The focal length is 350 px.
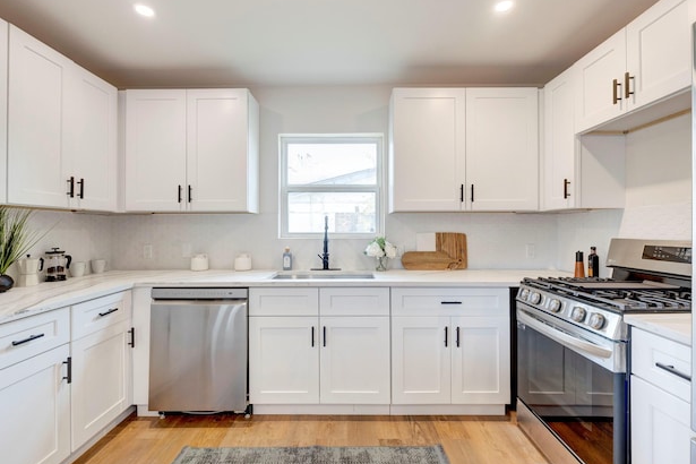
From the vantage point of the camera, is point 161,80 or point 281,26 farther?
point 161,80

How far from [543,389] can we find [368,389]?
1.02 meters

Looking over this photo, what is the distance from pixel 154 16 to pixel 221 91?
2.15 feet

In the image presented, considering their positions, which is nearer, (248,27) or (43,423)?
(43,423)

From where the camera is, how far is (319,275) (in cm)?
275

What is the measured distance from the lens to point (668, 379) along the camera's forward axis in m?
1.20

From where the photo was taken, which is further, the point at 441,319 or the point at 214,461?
the point at 441,319

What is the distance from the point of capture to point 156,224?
297 centimetres

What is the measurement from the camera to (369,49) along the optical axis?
236cm

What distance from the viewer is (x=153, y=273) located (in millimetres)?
2758

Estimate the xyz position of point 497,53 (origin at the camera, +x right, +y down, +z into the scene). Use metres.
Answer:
(1.05, -1.26, 2.47)

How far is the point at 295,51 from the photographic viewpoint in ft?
7.85

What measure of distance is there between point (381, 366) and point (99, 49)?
9.44 ft

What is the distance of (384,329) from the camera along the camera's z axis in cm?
230

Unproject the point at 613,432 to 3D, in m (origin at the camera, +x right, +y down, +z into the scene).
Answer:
(1.06, 0.80, 1.41)

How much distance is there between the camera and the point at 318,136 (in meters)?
3.04

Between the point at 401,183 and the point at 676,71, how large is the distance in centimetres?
154

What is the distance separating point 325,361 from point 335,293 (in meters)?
0.45

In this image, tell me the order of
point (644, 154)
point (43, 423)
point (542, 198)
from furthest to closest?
point (542, 198), point (644, 154), point (43, 423)

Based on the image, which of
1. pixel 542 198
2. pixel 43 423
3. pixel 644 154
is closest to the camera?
pixel 43 423

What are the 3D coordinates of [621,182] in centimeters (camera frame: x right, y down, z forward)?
(176, -32, 226)

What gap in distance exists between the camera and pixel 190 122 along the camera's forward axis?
262 cm

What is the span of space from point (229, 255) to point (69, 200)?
1153mm
